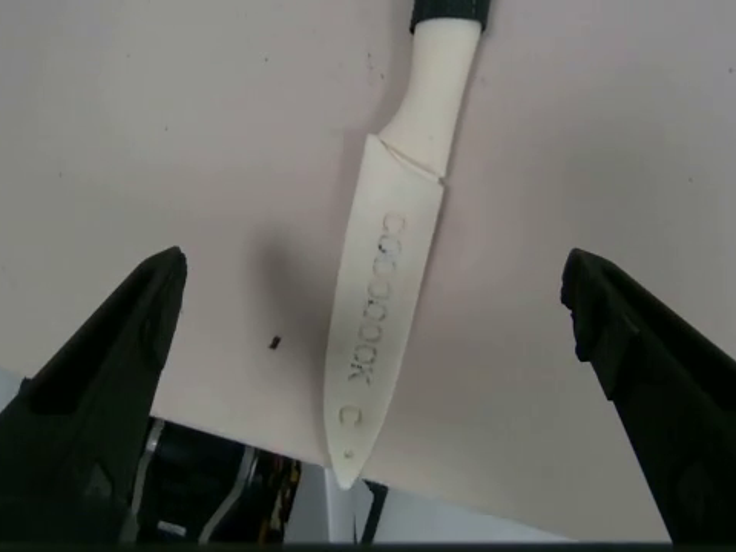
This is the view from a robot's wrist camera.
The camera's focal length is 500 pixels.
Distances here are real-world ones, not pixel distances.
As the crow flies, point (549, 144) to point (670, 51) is 49 millimeters.
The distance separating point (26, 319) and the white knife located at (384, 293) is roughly 125 millimeters.
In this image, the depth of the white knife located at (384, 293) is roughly 166 millimeters.
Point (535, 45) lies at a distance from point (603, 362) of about 111 millimeters.
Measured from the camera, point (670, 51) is 168 millimeters away.
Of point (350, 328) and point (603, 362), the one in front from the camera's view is point (603, 362).
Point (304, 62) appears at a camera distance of 164 millimeters.
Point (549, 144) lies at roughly 169 millimeters from the camera.
